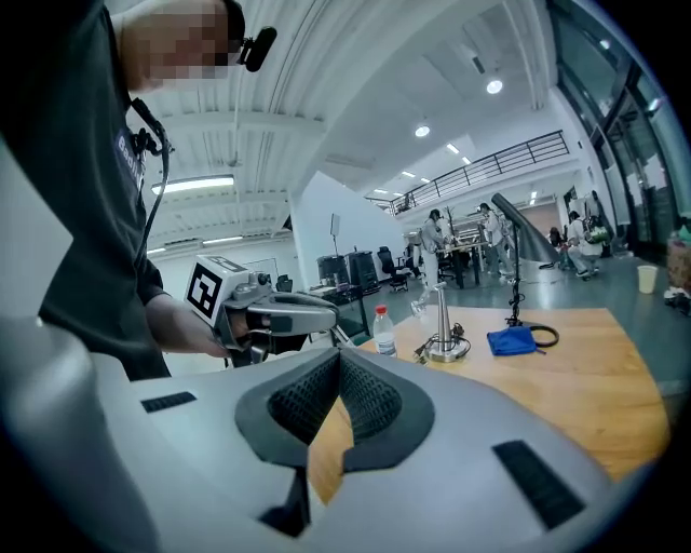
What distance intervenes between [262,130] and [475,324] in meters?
2.433

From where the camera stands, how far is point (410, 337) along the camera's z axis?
67.0cm

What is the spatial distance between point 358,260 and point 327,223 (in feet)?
3.575

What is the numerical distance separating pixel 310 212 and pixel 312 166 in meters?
1.151

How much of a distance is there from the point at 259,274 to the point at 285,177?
3.207 m

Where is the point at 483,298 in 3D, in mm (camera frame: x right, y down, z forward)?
(2048, 387, 1987)

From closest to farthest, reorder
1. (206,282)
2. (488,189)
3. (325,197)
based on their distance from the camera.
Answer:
(206,282) < (325,197) < (488,189)

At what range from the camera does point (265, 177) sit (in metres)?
2.500

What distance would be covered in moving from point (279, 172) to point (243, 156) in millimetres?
735

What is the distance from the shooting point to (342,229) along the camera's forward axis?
3.704 m

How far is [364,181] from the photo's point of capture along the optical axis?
4.109 meters

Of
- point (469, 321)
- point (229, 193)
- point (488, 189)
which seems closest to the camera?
point (469, 321)

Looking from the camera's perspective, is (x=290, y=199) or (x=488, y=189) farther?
(x=488, y=189)

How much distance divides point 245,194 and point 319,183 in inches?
63.14

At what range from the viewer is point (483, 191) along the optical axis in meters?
4.151

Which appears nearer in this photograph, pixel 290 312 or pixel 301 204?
pixel 290 312

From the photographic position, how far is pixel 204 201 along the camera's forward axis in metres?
2.437

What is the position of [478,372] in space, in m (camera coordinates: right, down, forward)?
(0.389, 0.290, 0.352)

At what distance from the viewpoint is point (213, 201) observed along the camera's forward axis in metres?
2.531

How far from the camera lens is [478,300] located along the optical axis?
1.974m

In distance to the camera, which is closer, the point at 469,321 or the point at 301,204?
the point at 469,321

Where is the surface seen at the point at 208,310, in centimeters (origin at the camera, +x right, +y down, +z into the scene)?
(-16.0, 4.5, 15.6)

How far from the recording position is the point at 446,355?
0.459 meters
